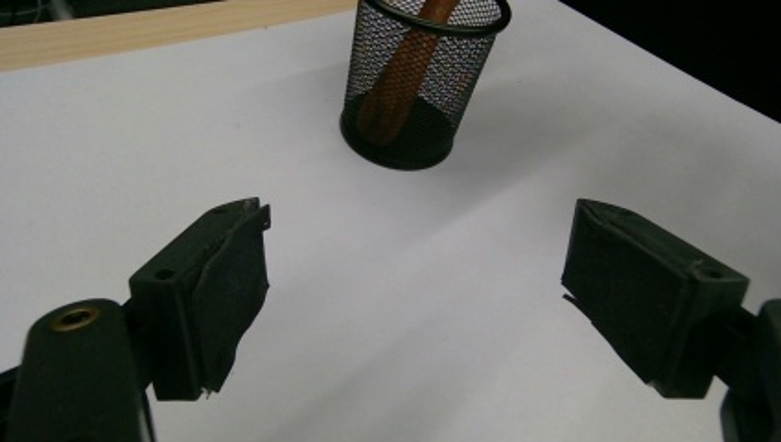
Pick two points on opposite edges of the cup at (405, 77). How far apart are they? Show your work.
Actual size: about 7.6 cm
Edges: (348, 69), (472, 88)
Size in pixels = sqrt((472 - 348)^2 + (88 - 69)^2) = 125 px
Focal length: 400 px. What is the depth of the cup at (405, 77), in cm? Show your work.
Distance = focal length * actual size / size in pixels = 400 * 7.6 / 125 = 24.3 cm
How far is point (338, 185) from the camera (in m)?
0.249
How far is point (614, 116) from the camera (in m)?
0.366
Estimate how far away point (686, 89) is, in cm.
43.3
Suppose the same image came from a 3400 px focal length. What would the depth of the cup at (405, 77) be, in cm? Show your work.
Distance = focal length * actual size / size in pixels = 3400 * 7.6 / 125 = 206.7 cm
